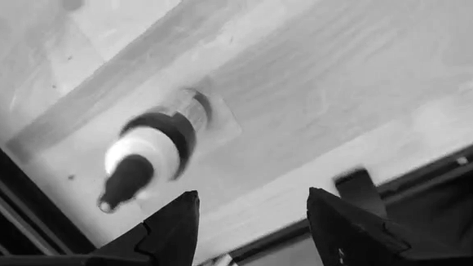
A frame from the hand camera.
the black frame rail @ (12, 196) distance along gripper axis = 90 millimetres
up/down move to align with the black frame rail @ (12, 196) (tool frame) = down: 53 millimetres
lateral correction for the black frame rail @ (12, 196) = left: 185 millimetres
